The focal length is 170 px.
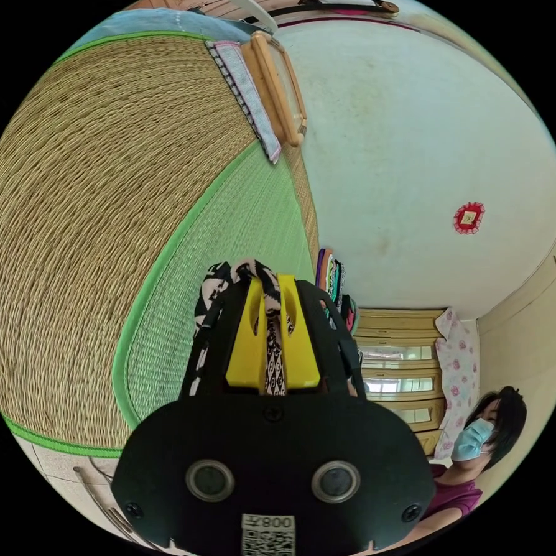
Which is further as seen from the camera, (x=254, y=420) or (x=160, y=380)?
(x=160, y=380)

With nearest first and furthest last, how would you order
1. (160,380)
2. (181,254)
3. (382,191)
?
1. (160,380)
2. (181,254)
3. (382,191)

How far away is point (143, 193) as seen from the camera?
0.459 feet

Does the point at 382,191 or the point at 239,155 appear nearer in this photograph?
the point at 239,155

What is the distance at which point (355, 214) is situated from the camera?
1.063 metres

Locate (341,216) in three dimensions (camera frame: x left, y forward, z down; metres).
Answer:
(-0.441, 1.111, -0.423)

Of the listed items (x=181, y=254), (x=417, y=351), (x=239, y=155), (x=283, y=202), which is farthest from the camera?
(x=417, y=351)

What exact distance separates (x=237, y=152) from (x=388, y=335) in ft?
7.885

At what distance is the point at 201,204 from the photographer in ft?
0.742

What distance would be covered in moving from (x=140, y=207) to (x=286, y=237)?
0.516m

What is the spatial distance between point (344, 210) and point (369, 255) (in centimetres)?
53.2

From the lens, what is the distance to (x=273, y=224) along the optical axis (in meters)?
0.500

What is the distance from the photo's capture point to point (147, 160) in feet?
0.438

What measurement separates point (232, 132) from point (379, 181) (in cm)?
89.9

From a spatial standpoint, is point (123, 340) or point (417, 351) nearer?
point (123, 340)

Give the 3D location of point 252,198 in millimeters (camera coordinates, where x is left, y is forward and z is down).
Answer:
(57, 371, -184)

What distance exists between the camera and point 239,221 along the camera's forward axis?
32.8cm

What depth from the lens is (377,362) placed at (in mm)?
1833

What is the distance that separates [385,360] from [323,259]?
162.6cm

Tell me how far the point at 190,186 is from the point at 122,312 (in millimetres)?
182

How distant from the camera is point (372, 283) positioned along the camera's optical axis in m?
1.729

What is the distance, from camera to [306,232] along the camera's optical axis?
93.4cm

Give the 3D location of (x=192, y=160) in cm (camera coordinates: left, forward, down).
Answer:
(12.2, 19.8, -17.1)
